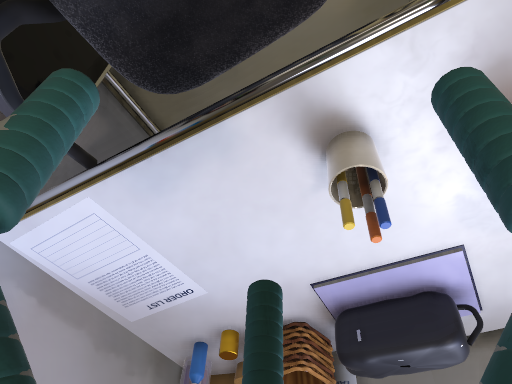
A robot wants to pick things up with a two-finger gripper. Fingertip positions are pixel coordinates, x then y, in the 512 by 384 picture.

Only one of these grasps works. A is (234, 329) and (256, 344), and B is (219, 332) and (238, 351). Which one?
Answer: B

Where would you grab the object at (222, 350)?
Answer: [[215, 340], [244, 343]]

